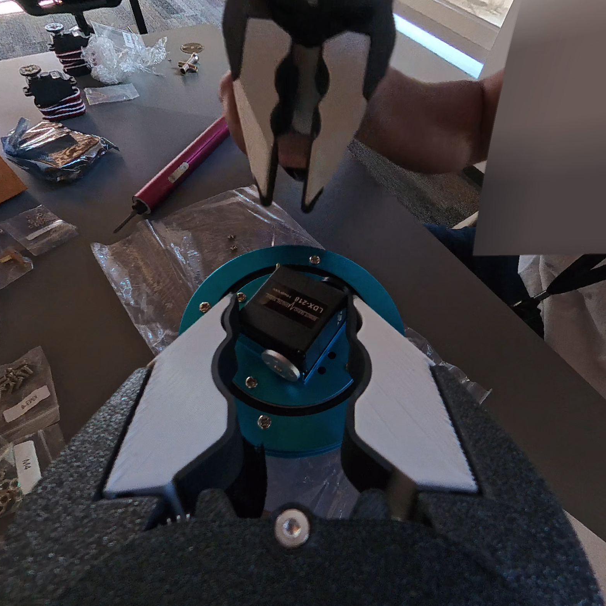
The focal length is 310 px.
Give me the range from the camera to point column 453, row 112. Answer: Roughly 35.4 centimeters.
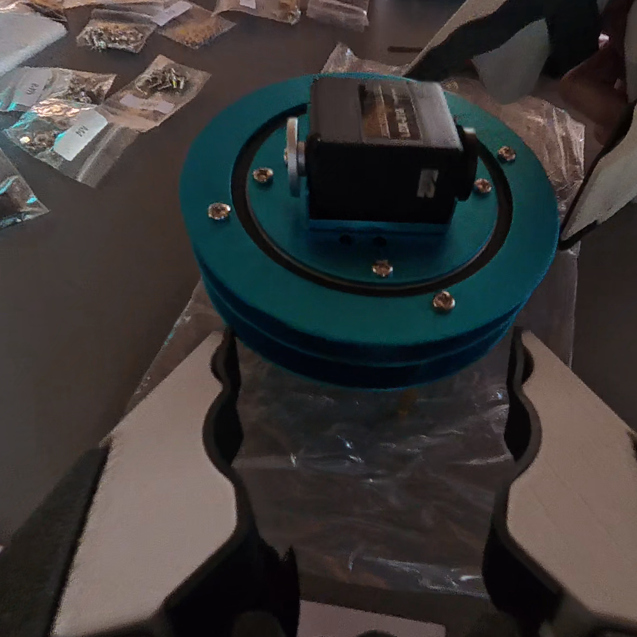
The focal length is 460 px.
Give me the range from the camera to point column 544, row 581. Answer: Roughly 5.7 centimeters.
